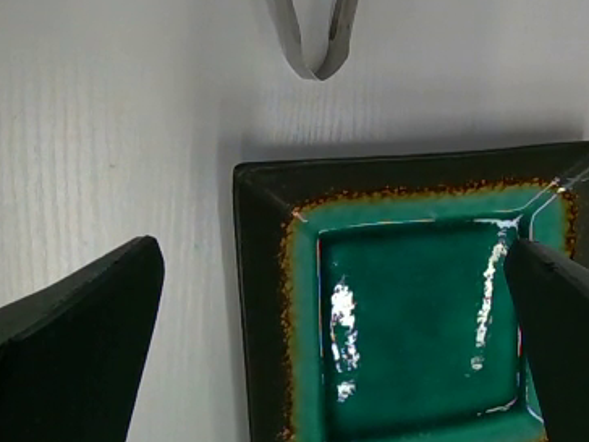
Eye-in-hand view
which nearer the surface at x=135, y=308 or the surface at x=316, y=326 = The surface at x=135, y=308
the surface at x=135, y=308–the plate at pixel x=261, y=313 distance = 18cm
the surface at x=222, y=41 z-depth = 30cm
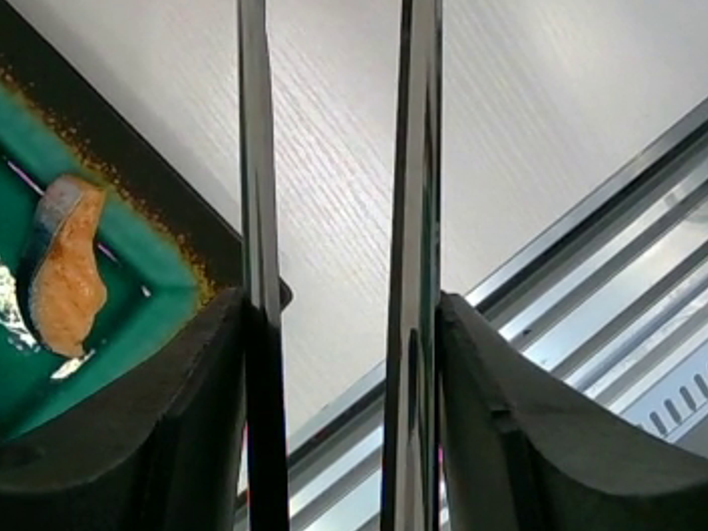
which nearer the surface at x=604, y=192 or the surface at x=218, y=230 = The surface at x=218, y=230
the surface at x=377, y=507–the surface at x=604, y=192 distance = 20cm
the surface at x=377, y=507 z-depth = 41cm
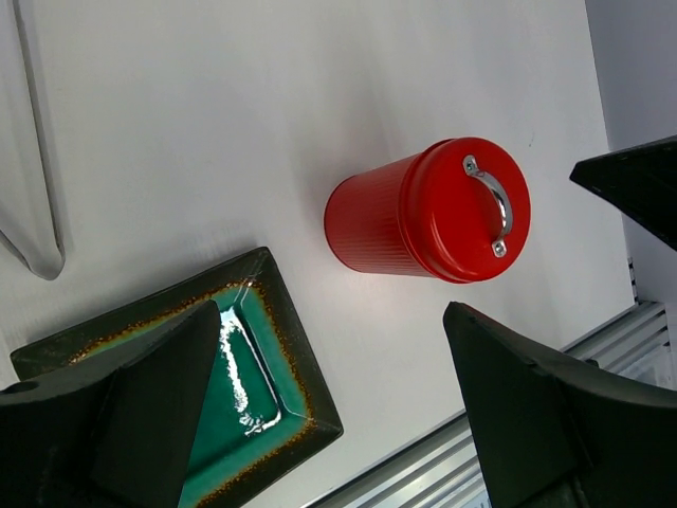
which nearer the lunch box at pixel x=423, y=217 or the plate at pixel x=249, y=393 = The lunch box
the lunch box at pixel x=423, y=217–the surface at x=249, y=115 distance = 20cm
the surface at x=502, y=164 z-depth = 30cm
